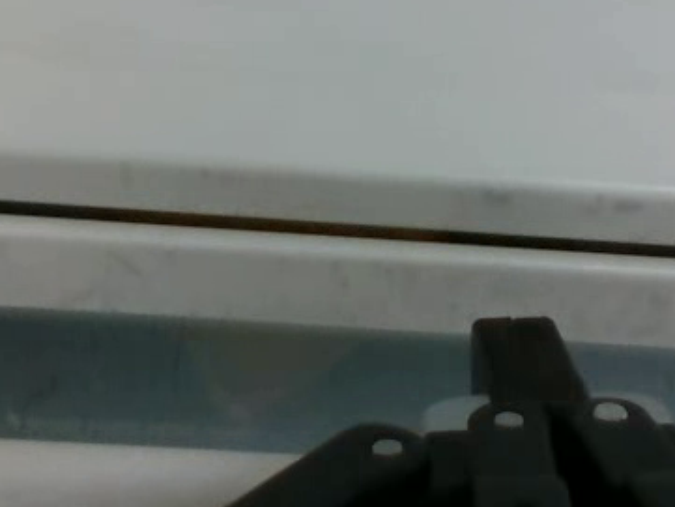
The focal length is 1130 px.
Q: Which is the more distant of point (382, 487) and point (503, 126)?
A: point (503, 126)
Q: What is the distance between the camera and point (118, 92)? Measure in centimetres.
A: 20
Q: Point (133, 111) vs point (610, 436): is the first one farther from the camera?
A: Yes
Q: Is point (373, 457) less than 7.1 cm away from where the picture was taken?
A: No
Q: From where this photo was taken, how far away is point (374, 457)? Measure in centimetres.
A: 14
